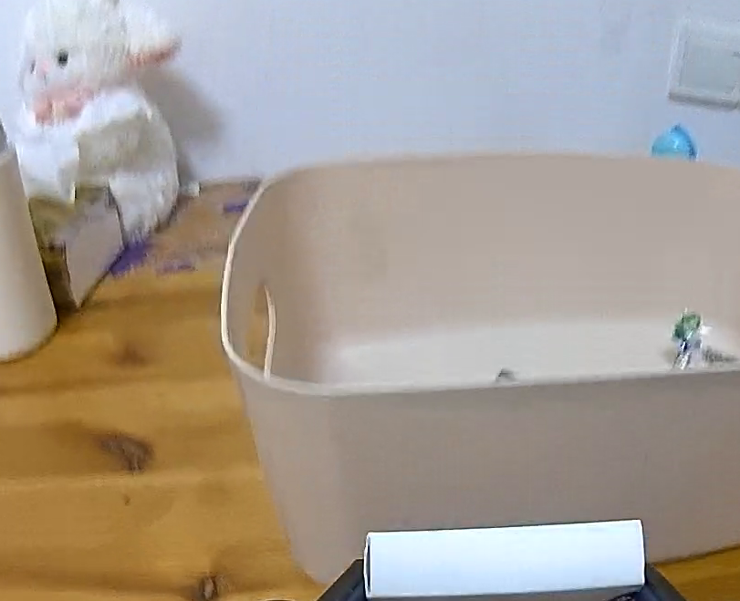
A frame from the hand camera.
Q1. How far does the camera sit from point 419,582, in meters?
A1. Around 0.125m.

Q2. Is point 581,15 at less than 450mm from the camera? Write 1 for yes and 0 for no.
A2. 0

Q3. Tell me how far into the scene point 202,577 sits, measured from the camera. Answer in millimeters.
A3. Around 276mm.

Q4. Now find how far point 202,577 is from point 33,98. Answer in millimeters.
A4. Around 460mm.

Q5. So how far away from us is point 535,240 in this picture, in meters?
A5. Around 0.387m.

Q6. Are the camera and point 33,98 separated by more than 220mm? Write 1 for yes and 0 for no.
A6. 1

